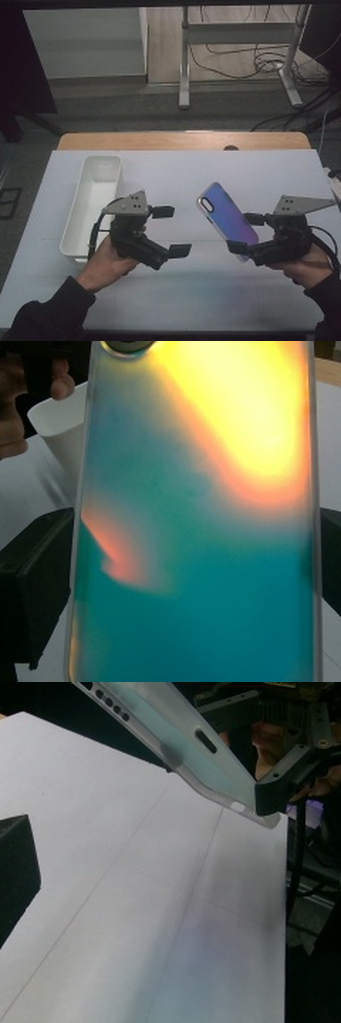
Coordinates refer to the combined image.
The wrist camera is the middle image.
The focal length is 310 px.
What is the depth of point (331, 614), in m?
0.23
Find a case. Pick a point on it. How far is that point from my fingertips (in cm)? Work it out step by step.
Where the fingertips would meet: pixel (188, 529), depth ≈ 11.2 cm
Case: pixel (198, 517), depth ≈ 8.1 cm
Forward = object depth - fingertip depth = 8.1 - 11.2 = -3.1 cm
Right of the fingertips ≈ 0.0 cm
Down from the fingertips ≈ -0.5 cm
Total distance = √(forward² + right² + down²) = √((-3.1)² + 0.0² + (-0.5)²) = 3.1 cm
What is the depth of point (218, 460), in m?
0.08
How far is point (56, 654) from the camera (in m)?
0.26
